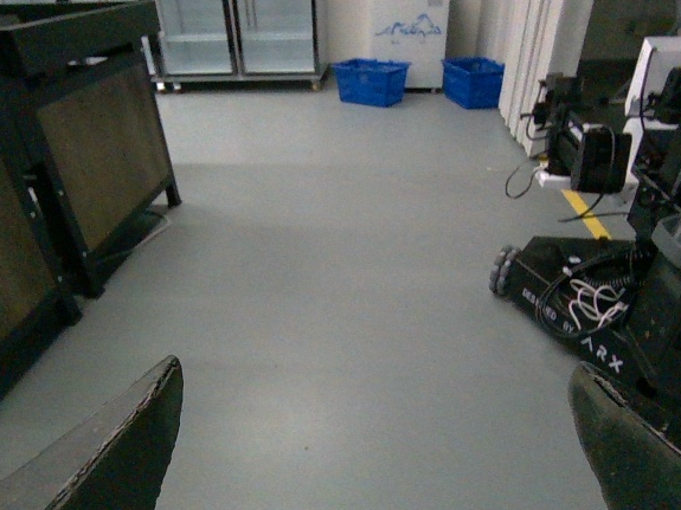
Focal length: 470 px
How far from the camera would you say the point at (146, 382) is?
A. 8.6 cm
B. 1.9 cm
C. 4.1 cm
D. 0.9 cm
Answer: A
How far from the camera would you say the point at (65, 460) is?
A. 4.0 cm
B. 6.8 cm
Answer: B
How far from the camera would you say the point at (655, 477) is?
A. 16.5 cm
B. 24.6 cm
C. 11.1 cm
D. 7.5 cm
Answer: D
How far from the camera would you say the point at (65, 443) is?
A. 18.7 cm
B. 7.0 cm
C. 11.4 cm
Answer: B
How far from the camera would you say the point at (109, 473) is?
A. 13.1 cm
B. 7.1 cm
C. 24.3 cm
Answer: B
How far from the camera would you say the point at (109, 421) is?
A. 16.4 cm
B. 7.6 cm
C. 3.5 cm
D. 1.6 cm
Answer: B
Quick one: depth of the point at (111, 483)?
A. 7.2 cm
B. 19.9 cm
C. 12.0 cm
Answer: A
